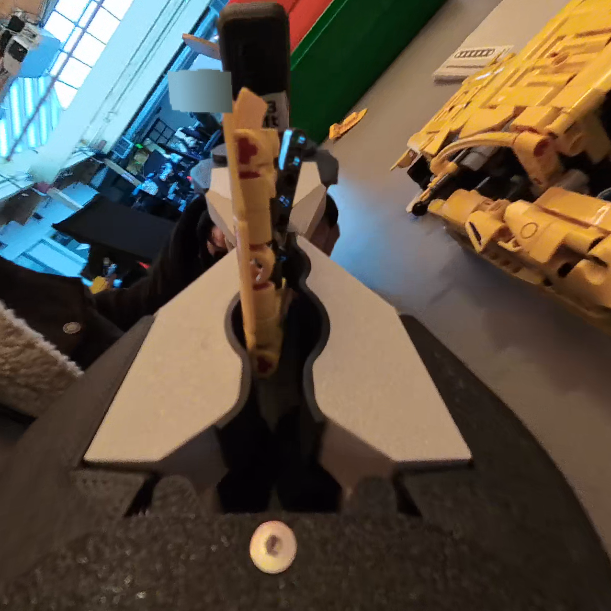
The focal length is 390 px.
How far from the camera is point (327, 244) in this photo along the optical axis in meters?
0.259

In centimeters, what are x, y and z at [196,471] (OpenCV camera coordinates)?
(-2.0, 2.9, 6.8)

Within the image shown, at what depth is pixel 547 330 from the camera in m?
0.164

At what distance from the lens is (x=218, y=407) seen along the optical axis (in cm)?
7.3

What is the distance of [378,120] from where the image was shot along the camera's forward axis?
0.445 meters

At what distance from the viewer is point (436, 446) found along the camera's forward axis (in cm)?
6.9

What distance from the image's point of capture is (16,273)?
317 millimetres

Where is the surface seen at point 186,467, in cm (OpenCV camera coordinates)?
(-2.1, 2.7, 6.6)

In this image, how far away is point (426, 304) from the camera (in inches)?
8.80

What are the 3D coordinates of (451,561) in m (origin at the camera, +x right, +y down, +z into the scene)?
(0.018, 0.032, 0.052)

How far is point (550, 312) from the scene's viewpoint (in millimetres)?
167

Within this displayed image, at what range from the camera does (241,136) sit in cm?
7.7
